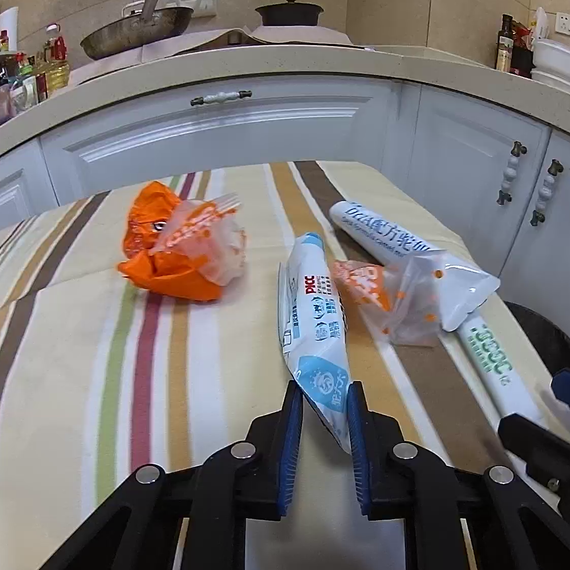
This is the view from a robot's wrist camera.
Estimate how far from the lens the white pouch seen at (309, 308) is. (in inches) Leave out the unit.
5.6
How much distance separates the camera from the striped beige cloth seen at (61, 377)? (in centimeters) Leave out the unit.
13.5
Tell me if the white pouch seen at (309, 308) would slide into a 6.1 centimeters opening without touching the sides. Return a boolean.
True
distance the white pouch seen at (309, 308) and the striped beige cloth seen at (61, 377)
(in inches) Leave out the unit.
6.2
